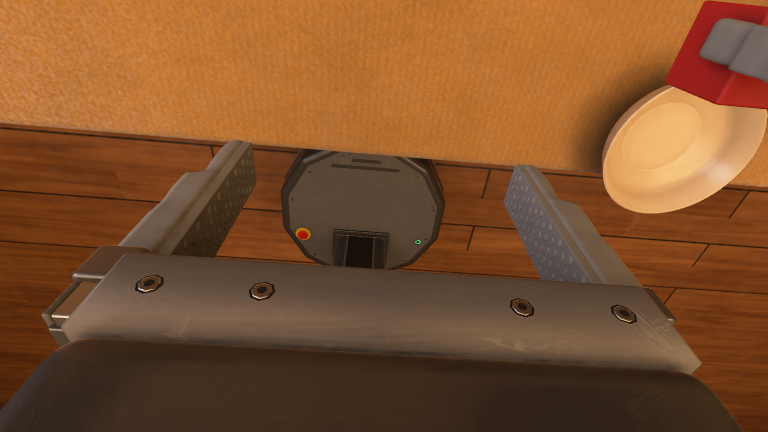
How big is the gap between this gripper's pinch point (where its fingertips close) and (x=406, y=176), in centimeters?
92.9

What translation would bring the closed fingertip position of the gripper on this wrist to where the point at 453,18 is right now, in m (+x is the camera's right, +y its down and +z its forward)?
(0.077, -0.201, 0.252)

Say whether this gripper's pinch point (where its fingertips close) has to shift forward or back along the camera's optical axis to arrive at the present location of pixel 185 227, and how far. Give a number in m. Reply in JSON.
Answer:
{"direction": "back", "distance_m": 0.058}

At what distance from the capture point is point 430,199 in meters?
1.129

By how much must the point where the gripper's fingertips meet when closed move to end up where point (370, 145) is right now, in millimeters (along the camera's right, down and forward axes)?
(-18, -76, 339)

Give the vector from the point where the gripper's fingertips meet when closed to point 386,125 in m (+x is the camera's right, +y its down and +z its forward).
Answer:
(0.003, -0.099, 0.323)

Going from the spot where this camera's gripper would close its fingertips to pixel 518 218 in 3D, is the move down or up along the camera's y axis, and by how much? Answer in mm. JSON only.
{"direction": "down", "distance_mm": 20}

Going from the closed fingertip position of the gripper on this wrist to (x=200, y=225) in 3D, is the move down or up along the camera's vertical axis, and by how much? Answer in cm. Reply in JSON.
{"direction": "down", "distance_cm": 2.1}

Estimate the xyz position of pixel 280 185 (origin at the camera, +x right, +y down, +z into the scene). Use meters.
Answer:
(-0.389, -0.115, 1.402)

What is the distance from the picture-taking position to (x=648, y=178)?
0.516 meters

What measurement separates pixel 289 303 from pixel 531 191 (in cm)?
10.7

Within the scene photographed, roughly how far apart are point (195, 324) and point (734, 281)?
2.300 meters

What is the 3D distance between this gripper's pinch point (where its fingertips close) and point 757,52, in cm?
19.1

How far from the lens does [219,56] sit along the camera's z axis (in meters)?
0.438

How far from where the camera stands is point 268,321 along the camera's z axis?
0.214 ft

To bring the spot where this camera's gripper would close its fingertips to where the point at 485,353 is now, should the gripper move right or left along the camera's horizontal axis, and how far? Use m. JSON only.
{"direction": "right", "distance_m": 0.018}

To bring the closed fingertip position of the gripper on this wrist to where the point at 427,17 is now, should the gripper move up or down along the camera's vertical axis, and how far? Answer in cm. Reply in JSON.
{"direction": "up", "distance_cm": 20.2}

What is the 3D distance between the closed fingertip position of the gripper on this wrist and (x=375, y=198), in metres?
0.965

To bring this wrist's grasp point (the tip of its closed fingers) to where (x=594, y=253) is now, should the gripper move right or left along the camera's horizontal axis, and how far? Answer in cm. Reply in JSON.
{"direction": "right", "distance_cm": 6.2}

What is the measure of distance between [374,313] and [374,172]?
101.9 centimetres
